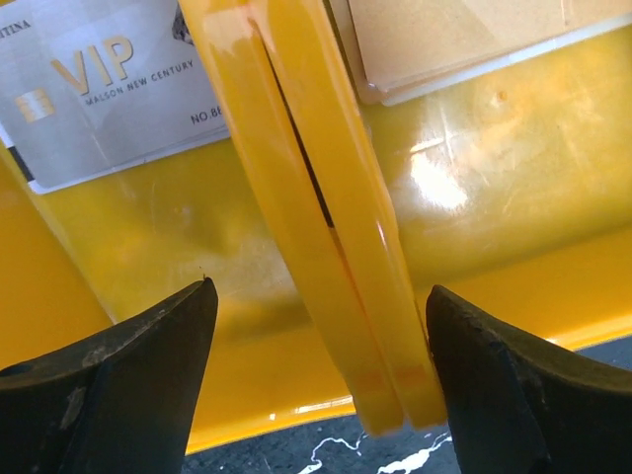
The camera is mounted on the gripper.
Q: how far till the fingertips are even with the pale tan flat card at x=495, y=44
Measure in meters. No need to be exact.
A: 0.05 m
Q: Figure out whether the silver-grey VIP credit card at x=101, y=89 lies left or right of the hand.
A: left
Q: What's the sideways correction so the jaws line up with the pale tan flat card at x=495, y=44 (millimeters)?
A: right by 56 mm
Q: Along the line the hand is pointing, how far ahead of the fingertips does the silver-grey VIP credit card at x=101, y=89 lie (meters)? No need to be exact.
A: 0.05 m
